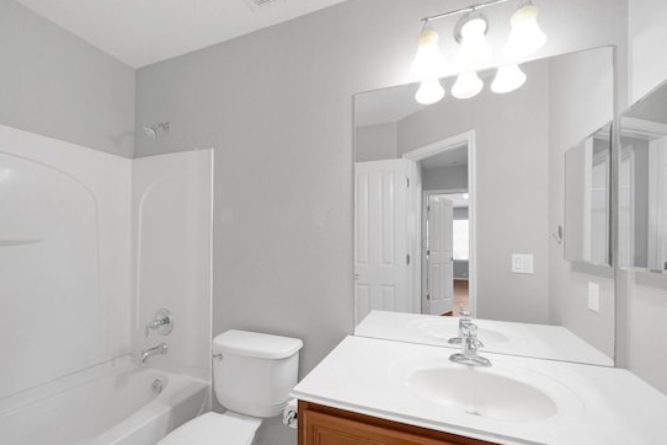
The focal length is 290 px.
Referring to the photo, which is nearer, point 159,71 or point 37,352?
point 37,352

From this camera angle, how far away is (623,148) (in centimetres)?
99

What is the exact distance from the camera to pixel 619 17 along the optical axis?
1074 millimetres

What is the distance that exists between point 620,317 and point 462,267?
540 millimetres

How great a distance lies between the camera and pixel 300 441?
2.97 ft

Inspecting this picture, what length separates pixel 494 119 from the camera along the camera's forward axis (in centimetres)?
120

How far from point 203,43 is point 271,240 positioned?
4.22ft

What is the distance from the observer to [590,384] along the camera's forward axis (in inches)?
35.3

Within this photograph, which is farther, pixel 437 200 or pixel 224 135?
pixel 224 135

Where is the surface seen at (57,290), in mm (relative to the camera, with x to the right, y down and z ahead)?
(-1532, 384, 1639)

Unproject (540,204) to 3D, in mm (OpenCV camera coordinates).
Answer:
(803, -66, 1117)

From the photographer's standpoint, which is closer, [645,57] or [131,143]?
[645,57]

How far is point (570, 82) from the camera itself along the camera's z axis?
112 centimetres

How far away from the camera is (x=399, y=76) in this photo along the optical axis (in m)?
1.37

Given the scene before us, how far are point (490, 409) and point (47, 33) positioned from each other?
2.81 m

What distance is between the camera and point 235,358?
1442mm

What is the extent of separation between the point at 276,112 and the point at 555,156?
4.33ft

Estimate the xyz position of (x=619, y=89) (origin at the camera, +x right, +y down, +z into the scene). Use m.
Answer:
(1.02, -0.47, 1.04)

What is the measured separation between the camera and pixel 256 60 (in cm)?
172

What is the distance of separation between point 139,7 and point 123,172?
98 cm

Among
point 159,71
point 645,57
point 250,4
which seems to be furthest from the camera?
point 159,71

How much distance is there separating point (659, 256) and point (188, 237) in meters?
2.10

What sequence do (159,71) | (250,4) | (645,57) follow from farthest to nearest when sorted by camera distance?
(159,71) > (250,4) > (645,57)
